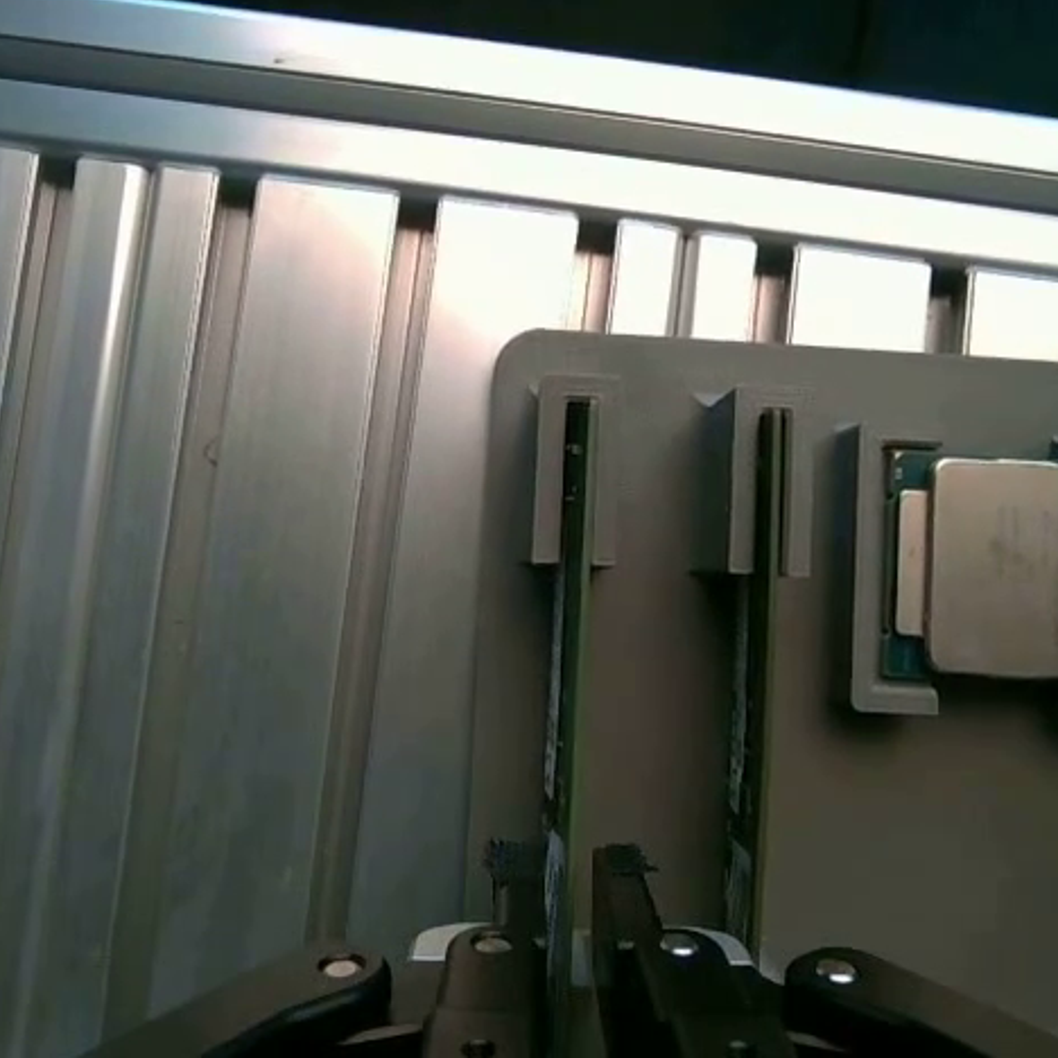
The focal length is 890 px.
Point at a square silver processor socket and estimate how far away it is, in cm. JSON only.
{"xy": [1020, 532], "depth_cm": 17.3}
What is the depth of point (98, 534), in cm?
19.2
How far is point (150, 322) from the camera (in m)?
0.20
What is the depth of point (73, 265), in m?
0.20
